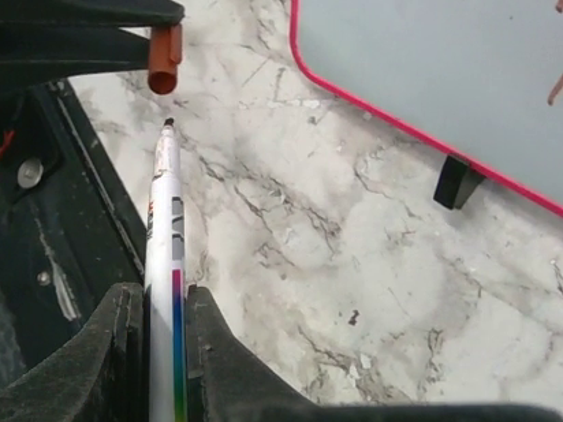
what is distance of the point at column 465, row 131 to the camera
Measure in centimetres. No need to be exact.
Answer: 33
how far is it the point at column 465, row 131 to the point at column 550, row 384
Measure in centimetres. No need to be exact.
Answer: 13
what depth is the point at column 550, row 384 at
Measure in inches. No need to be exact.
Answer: 12
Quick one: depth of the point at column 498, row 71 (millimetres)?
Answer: 297
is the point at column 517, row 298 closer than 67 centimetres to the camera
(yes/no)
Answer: Yes
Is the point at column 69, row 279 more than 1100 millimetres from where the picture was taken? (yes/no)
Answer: No
